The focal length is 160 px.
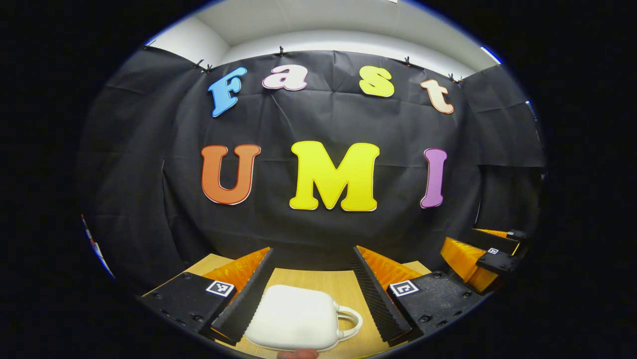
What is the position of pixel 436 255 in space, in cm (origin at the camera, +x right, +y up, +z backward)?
(63.7, -45.0, -57.2)

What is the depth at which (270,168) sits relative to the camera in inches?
23.04

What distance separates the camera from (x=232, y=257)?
0.591 meters

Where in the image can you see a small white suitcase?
(293, 316)

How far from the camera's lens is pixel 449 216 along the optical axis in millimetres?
556

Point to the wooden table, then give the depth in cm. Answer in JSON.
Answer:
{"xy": [343, 286], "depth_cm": 48.3}

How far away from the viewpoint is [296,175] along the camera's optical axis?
23.15 inches

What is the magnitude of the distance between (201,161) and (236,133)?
229mm

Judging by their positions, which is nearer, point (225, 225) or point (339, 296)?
point (339, 296)

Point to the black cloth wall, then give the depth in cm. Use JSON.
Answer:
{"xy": [318, 229], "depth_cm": 58.8}

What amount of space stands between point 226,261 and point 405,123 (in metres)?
1.088

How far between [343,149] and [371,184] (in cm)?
18.7

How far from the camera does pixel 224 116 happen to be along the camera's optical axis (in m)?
0.569

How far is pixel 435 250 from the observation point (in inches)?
22.58

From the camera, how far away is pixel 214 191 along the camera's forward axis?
1.896ft

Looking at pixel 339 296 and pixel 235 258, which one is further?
pixel 235 258

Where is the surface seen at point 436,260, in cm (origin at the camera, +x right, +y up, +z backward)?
(65.2, -49.2, -57.1)

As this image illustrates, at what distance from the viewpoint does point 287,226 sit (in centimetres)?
58.9

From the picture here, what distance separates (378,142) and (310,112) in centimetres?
30.4
